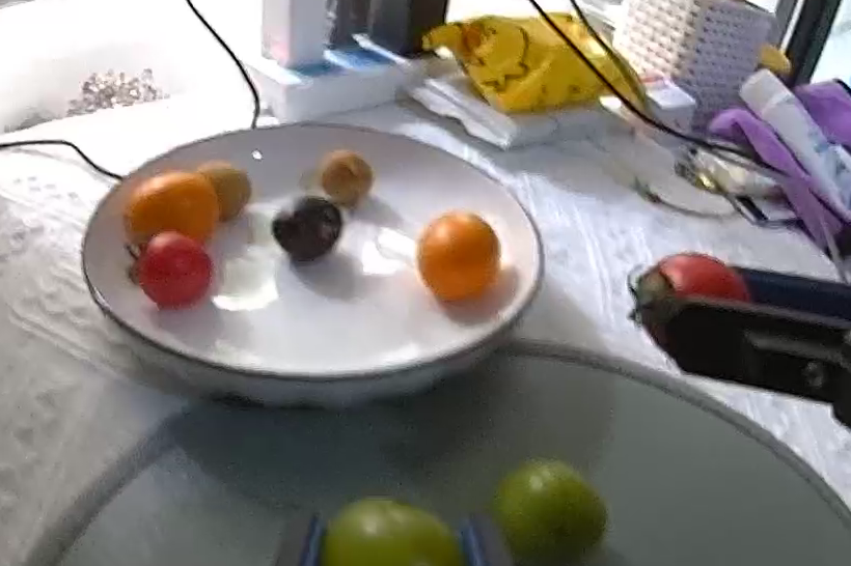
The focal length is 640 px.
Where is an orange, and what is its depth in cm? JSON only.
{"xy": [458, 256], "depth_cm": 23.0}
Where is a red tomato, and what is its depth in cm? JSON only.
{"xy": [170, 270], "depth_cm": 21.1}
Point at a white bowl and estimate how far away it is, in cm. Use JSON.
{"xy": [349, 327], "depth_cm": 23.3}
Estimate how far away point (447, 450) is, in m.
0.206
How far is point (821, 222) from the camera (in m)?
0.335
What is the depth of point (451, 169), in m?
0.285
